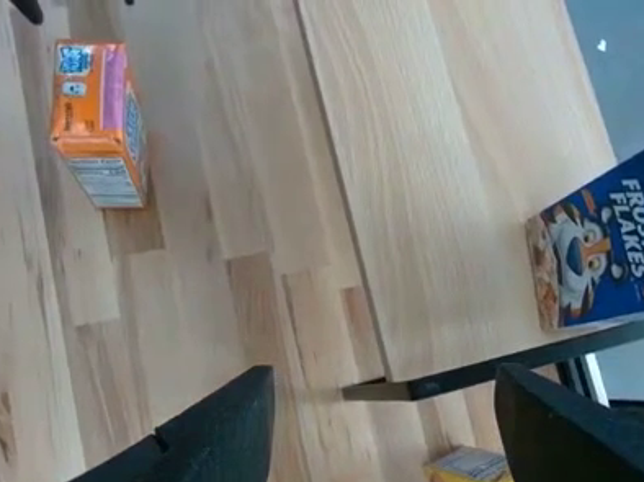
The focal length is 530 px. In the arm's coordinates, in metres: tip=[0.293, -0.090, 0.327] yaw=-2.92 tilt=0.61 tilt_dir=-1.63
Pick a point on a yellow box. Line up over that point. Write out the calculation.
Yellow box: at (471, 481)
Going straight down, the gripper lands at: (275, 406)
Offset right in the image ≈ 0.129 m
Offset up in the image ≈ -0.050 m
Image right, in the arm's axes = (cos(yaw), sin(yaw)) = (cos(-2.92), sin(-2.92)) = (-0.976, -0.220)
Image up, in the arm's axes = (-sin(yaw), cos(yaw)) = (0.220, -0.976)
Move = offset right · image right + offset up · image up = 0.129 · (-0.976, -0.220) + (-0.050) · (0.220, -0.976) = (-0.137, 0.020) m
New position = tip + move = (0.293, -0.090) + (-0.137, 0.020) = (0.156, -0.070) m
Distance to move = √((-0.137)² + 0.020²) = 0.138 m
Lined up already (within 0.02 m)? 0.138 ≥ 0.02, so no
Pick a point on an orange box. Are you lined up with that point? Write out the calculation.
Orange box: at (97, 121)
Going straight down, the gripper lands at: (275, 406)
Offset right in the image ≈ -0.123 m
Offset up in the image ≈ 0.167 m
Image right, in the arm's axes = (cos(yaw), sin(yaw)) = (cos(-2.92), sin(-2.92)) = (-0.976, -0.220)
Image up, in the arm's axes = (-sin(yaw), cos(yaw)) = (0.220, -0.976)
Move = offset right · image right + offset up · image up = -0.123 · (-0.976, -0.220) + 0.167 · (0.220, -0.976) = (0.157, -0.136) m
New position = tip + move = (0.293, -0.090) + (0.157, -0.136) = (0.450, -0.226) m
Distance to move = √(0.157² + (-0.136)²) = 0.208 m
Lined up (within 0.02 m)? 0.208 ≥ 0.02, so no
